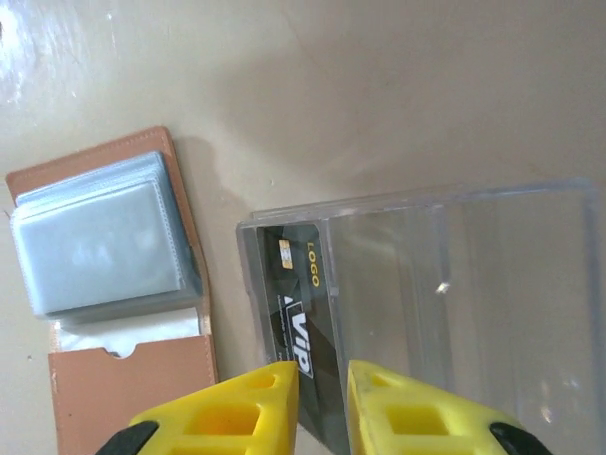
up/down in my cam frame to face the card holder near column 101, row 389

Down.

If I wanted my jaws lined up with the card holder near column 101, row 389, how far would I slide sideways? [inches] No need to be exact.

Left 5 inches.

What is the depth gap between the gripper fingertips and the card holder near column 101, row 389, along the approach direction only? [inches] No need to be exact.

3 inches.

